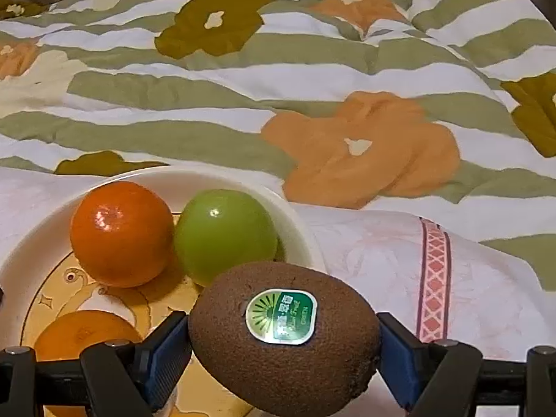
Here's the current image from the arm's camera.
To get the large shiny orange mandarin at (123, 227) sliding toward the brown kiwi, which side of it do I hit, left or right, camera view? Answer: left
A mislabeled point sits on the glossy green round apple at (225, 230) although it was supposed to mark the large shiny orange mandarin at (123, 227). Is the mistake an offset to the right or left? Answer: right
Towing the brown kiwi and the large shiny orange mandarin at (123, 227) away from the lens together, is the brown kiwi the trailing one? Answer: yes
